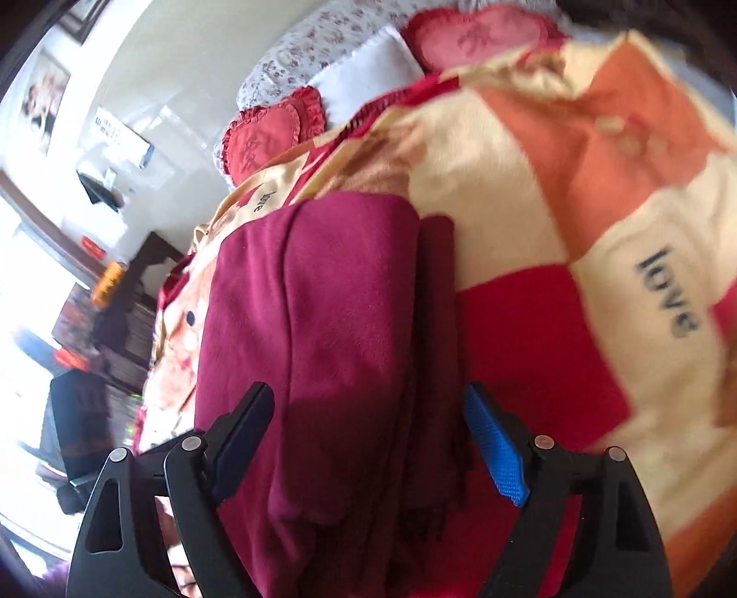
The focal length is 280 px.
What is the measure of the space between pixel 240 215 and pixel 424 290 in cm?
37.9

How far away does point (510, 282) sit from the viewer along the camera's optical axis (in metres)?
0.137

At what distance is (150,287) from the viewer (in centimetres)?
183.5

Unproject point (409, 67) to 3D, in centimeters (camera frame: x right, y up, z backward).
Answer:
(10.0, 59.7, -50.6)

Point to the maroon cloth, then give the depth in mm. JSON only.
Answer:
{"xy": [332, 322], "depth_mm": 124}

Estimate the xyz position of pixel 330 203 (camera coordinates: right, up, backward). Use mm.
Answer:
(-22, 61, -155)

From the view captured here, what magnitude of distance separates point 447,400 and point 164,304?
644 millimetres

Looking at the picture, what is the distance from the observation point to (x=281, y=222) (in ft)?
0.545

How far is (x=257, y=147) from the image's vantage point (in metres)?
0.657

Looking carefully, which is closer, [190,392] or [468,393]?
[468,393]

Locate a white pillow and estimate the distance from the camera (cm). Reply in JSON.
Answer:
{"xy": [373, 69], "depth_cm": 50.6}

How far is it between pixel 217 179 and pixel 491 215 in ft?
4.881

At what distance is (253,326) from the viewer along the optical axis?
0.146 metres

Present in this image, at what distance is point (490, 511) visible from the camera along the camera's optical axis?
91 mm

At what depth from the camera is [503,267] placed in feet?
0.465

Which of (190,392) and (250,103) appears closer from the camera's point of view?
(190,392)

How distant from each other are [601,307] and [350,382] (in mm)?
134

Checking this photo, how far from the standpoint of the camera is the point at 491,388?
12.0 centimetres

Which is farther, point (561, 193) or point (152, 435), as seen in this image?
point (152, 435)
